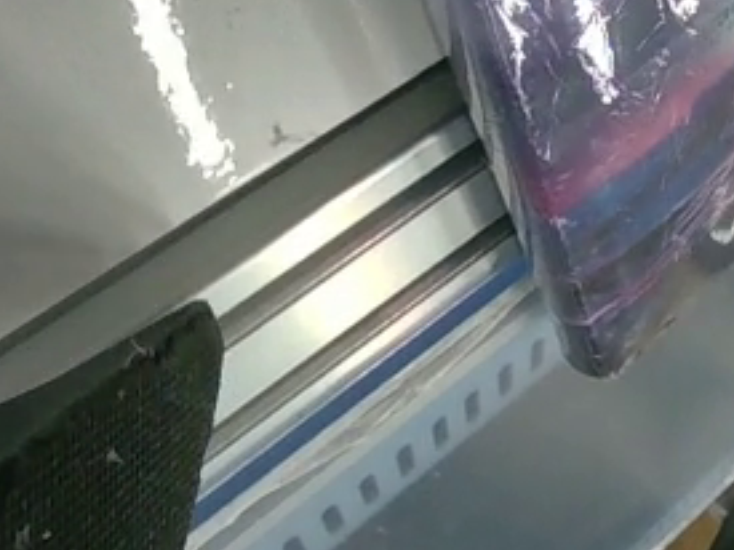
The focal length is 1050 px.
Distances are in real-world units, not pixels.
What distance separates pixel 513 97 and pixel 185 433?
0.204 feet

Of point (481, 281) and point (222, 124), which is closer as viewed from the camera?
point (222, 124)

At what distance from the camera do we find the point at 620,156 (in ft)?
0.564

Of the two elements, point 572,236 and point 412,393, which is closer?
point 572,236

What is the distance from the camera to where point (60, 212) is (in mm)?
137

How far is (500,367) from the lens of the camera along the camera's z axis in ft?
0.865

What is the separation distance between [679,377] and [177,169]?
0.295 metres

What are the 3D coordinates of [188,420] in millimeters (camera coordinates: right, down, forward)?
(-23, 19, 142)

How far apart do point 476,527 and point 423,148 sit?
201 mm

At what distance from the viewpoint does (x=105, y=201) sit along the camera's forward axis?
14.0cm

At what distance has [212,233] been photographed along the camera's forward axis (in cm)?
15.8

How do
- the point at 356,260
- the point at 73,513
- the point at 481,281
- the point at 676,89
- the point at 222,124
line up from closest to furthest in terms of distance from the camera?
the point at 73,513 → the point at 222,124 → the point at 676,89 → the point at 356,260 → the point at 481,281

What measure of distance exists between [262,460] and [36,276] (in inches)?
3.30

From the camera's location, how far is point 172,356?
0.443ft

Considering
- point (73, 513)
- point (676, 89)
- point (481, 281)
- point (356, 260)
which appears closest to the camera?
point (73, 513)

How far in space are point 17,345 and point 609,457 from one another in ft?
0.992

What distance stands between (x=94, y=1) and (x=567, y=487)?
31.4 centimetres

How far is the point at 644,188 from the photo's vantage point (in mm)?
186

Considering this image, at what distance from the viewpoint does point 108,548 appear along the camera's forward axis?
117 millimetres

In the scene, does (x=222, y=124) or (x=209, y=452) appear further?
(x=209, y=452)

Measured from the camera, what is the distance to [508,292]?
0.234 m

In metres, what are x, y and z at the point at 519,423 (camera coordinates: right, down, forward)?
(0.044, 0.043, 0.305)

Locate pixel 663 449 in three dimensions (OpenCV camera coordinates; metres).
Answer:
(0.133, 0.079, 0.466)
